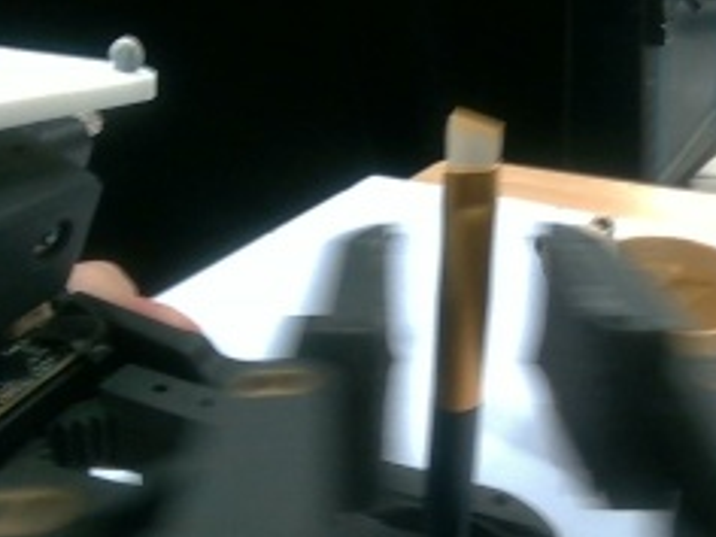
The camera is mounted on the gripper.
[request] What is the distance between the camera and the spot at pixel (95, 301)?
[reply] ~15.9 centimeters
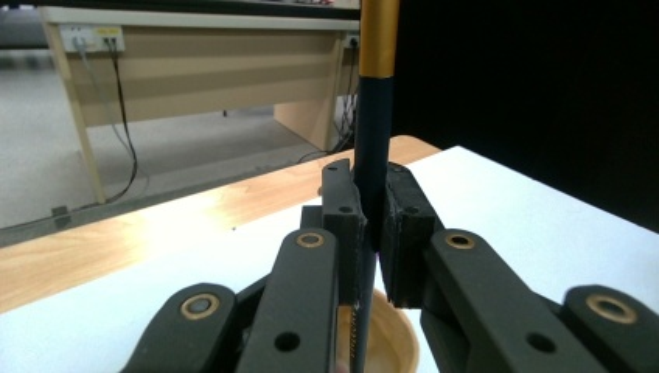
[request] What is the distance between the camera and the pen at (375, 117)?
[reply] ~8.7 centimeters
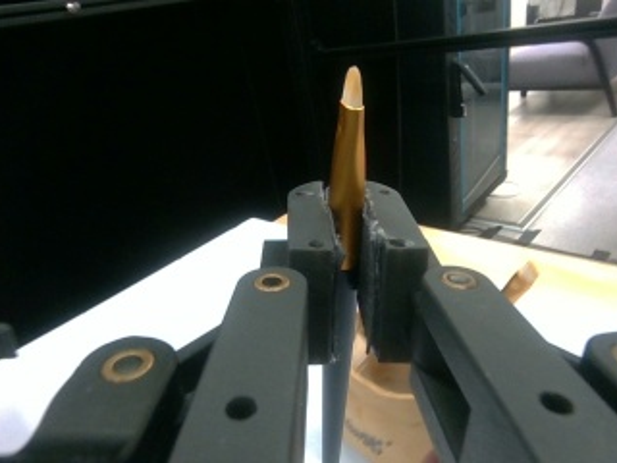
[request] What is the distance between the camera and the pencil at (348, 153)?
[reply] ~10.0 centimeters
